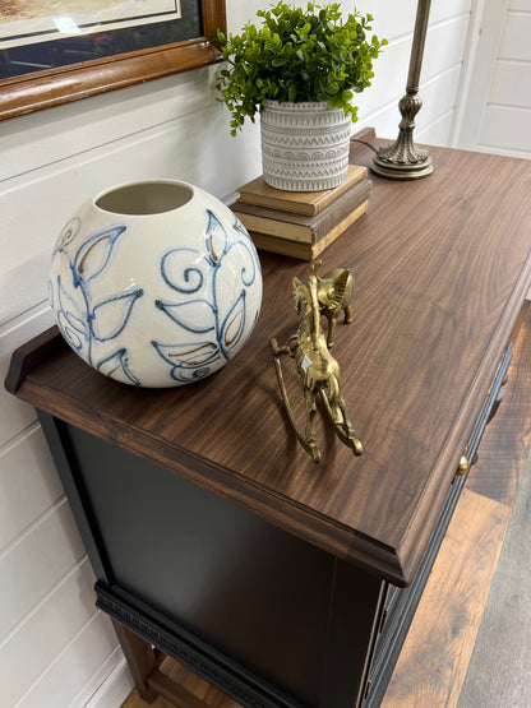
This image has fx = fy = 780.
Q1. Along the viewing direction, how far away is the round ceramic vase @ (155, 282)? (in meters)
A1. About 0.780 meters.

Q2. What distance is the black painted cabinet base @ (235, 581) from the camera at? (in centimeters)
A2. 97.2 centimeters from the camera.

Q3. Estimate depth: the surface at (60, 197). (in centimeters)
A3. Roughly 95.5 centimeters.

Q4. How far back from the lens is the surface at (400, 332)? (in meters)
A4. The depth is 0.962 meters.

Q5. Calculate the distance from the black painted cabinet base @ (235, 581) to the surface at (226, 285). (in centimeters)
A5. Close to 39.0 centimeters.

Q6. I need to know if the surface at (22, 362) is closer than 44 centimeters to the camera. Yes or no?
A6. no

